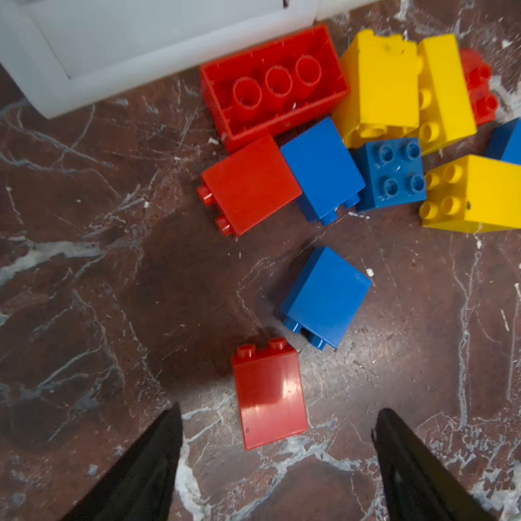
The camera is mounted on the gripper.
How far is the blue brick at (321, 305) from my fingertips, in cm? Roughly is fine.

Approximately 6 centimetres.

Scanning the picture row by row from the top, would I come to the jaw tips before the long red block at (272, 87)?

No.

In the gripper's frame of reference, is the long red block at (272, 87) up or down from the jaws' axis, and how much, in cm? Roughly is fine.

9 centimetres up.

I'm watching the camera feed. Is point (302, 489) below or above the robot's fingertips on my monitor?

Below.

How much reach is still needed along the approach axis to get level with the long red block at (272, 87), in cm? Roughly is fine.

10 centimetres forward.

